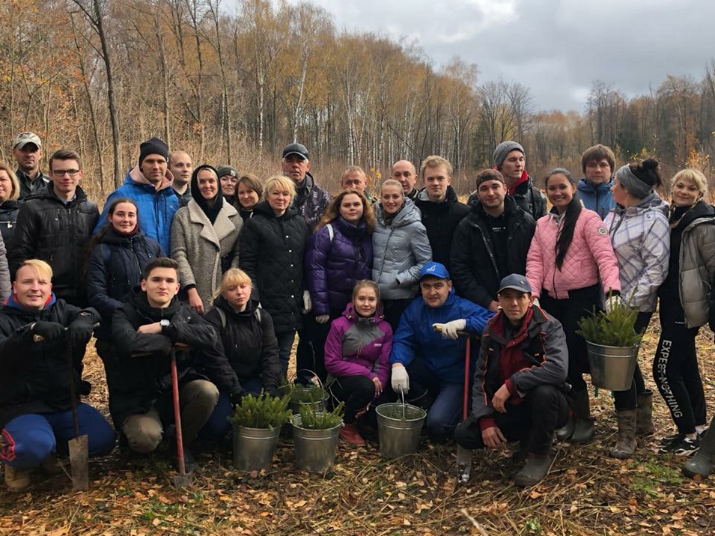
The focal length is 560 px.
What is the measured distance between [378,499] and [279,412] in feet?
2.90

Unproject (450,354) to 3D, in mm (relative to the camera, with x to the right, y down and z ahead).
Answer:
(759, 703, 4605)

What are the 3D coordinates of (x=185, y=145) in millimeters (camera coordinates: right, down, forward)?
(-6559, -4691, 21174)

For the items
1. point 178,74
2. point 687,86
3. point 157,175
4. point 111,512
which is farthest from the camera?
point 687,86

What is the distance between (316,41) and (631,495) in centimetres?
3791

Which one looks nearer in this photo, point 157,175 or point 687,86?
point 157,175

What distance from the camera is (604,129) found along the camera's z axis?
62343mm

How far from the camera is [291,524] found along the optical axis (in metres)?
3.44

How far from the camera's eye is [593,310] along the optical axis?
4.01 meters

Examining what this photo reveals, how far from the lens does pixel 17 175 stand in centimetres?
504

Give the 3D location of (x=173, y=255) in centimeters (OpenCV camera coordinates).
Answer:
(-150, -10, 452)

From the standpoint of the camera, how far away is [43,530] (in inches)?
124

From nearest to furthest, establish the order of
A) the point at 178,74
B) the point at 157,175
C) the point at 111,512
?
the point at 111,512 < the point at 157,175 < the point at 178,74

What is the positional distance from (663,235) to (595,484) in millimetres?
1796

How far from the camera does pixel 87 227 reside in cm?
422

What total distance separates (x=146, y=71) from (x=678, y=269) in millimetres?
22684

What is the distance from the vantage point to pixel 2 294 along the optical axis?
387cm

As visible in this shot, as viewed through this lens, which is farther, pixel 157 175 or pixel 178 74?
pixel 178 74

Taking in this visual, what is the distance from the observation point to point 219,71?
28706mm

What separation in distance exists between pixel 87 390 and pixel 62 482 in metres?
0.62

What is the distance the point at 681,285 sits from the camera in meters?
3.95

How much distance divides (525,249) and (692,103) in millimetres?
61272

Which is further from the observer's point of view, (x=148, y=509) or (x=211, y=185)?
(x=211, y=185)
